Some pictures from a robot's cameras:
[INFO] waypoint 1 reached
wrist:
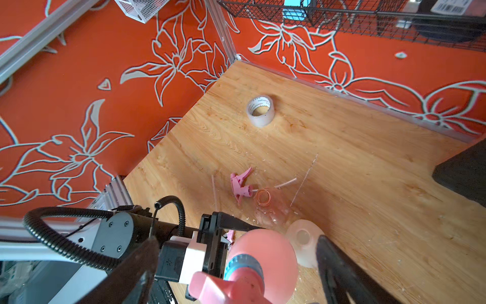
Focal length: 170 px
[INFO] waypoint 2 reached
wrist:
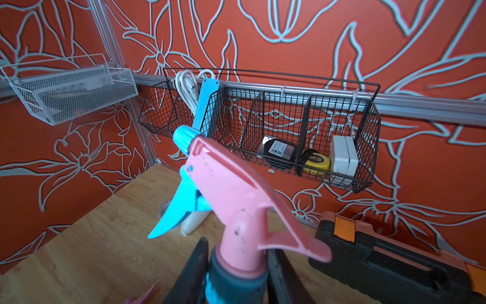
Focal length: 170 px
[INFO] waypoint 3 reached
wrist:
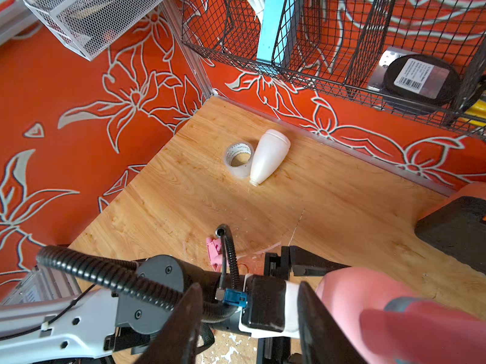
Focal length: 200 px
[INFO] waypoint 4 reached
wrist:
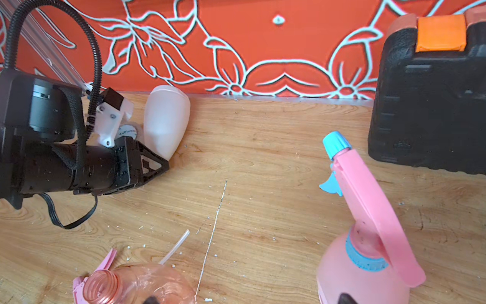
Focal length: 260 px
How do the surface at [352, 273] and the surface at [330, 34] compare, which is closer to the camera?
surface at [352, 273]
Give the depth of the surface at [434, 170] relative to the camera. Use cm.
34.5
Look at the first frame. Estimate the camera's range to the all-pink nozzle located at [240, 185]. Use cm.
50.2
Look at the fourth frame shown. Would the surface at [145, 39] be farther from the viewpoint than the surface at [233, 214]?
yes
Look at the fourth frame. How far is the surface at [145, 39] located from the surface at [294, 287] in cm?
53.0
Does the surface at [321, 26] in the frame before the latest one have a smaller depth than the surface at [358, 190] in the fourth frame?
no
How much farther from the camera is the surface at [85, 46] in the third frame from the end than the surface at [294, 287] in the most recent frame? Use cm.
26.9
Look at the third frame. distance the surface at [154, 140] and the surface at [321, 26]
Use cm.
64.2
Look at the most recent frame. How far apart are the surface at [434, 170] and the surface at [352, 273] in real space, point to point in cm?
24.7
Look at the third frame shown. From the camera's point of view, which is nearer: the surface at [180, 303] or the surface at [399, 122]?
surface at [180, 303]
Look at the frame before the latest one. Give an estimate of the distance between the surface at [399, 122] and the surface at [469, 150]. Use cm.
12.3
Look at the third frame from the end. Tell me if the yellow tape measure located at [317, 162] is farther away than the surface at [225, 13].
no
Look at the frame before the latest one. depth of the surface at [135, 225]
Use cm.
63.0
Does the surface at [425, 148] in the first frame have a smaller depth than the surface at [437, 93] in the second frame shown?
no
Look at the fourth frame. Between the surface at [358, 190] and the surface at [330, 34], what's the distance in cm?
34.4
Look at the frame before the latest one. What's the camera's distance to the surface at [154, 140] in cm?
78.0
